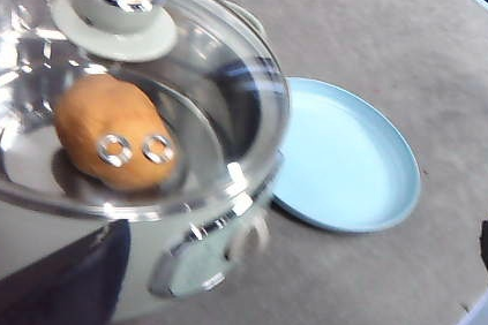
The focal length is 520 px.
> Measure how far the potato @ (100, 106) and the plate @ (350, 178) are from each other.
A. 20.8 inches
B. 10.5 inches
B.
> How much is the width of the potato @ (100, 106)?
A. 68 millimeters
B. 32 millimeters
A.
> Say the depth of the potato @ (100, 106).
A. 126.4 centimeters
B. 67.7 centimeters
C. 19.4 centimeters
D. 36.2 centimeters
D.
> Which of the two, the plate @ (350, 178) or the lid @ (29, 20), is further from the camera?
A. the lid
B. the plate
B.
